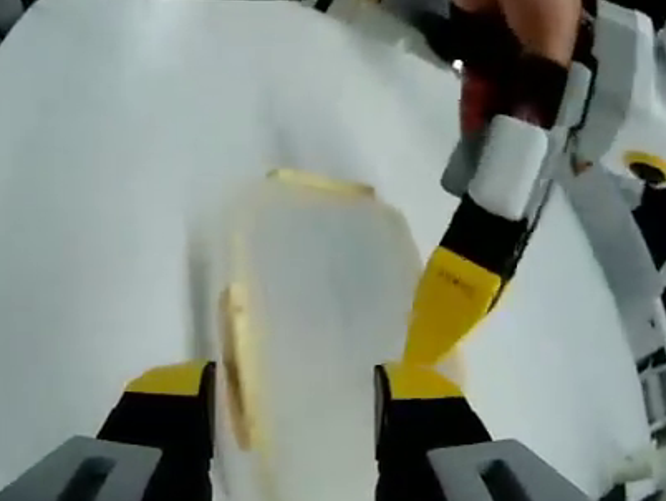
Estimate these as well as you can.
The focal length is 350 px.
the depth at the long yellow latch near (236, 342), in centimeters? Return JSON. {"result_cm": 12.1}
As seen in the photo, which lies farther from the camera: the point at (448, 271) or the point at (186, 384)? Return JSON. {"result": "point at (448, 271)"}
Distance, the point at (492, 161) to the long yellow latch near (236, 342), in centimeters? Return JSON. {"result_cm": 10.9}
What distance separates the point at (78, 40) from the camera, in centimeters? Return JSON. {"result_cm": 21.1}
